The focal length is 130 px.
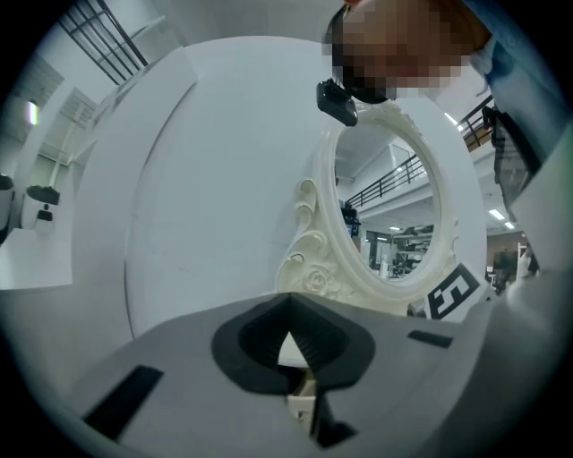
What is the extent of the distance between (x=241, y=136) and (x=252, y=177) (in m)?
0.17

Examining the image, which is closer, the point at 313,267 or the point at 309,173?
the point at 313,267

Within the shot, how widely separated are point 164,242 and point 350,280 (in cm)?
57.4

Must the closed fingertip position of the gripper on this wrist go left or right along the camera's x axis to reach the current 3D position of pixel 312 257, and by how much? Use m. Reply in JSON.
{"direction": "right", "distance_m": 0.047}

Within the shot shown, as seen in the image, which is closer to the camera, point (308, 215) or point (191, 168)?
point (308, 215)

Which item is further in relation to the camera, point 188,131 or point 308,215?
point 188,131

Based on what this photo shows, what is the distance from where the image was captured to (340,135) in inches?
12.99

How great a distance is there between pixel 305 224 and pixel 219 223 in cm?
24.4

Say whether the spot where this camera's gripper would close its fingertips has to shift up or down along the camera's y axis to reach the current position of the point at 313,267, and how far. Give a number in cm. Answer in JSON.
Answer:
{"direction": "down", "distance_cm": 3.7}

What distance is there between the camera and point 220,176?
38.0 centimetres

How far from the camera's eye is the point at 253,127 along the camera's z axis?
0.39m

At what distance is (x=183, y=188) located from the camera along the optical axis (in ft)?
1.25

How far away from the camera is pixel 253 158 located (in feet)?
1.25

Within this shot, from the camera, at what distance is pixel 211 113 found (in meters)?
0.42

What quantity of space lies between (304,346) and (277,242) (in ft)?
0.93

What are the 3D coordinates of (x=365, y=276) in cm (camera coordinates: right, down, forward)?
(18.1, 11.6, 27.6)

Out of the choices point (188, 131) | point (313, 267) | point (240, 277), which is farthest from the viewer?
point (188, 131)

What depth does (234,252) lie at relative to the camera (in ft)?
1.16

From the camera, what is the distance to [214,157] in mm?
388

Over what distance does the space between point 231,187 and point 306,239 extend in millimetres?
266

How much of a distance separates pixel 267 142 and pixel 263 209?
221 millimetres

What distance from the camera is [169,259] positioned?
1.162 ft

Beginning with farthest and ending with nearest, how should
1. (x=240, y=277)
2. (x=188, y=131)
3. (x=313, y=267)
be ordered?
(x=188, y=131)
(x=240, y=277)
(x=313, y=267)

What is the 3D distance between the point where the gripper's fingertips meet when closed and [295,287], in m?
0.19

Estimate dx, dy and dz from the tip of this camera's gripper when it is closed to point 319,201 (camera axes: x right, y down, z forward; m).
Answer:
(0.064, -0.111, 0.189)

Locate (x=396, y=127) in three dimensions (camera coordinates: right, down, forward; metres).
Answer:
(0.424, -0.389, 0.366)

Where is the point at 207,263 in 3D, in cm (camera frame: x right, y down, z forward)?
(-23.3, 10.7, 35.1)
